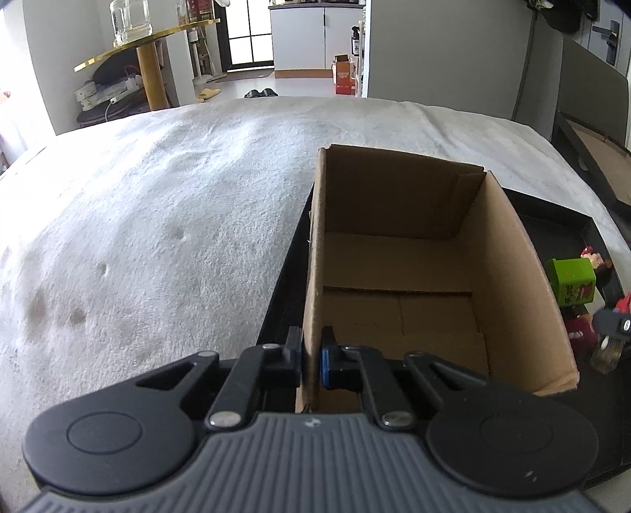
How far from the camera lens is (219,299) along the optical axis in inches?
9.26

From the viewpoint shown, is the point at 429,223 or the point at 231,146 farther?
the point at 231,146

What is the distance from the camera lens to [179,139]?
0.485m

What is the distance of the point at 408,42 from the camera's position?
1060mm

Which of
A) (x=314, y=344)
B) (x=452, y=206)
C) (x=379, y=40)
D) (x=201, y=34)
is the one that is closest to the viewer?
(x=314, y=344)

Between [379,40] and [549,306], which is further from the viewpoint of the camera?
[379,40]

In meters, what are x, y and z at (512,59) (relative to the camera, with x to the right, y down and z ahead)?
(1.050, -1.049, 0.962)

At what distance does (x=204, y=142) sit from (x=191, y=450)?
0.516m

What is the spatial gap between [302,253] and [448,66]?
147.5 cm

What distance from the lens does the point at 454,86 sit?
3.878 feet

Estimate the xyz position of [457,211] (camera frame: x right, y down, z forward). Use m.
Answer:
(0.126, -0.043, 0.225)

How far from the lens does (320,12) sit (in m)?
1.734

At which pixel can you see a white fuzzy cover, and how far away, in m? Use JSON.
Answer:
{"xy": [158, 221], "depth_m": 0.311}

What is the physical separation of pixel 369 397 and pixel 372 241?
198mm

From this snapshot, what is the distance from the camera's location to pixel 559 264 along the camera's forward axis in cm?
19.6

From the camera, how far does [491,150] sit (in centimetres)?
43.1

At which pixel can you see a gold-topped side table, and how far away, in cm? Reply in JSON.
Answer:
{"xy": [146, 51], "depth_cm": 66.7}

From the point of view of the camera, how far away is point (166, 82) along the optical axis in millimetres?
1246

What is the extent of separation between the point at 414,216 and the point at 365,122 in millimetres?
345
